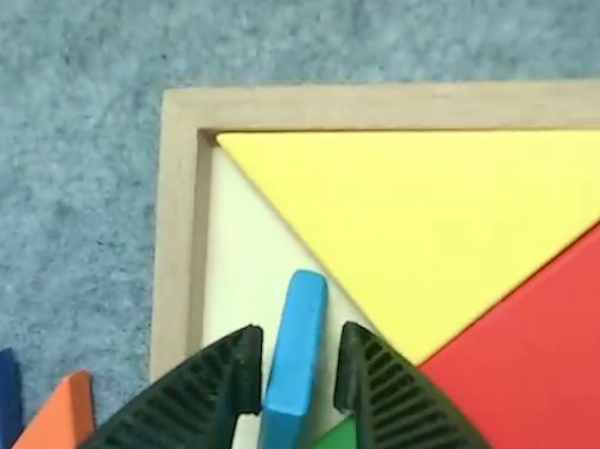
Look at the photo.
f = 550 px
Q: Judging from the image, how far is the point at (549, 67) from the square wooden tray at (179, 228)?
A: 89 millimetres
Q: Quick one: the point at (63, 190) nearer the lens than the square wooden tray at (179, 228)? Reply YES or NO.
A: NO
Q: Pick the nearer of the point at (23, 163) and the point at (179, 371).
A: the point at (179, 371)
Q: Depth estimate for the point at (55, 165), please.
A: 156 millimetres
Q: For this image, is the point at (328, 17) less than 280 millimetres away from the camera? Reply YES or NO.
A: YES
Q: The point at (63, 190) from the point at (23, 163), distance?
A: 16 millimetres
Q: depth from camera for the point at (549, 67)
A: 116 millimetres
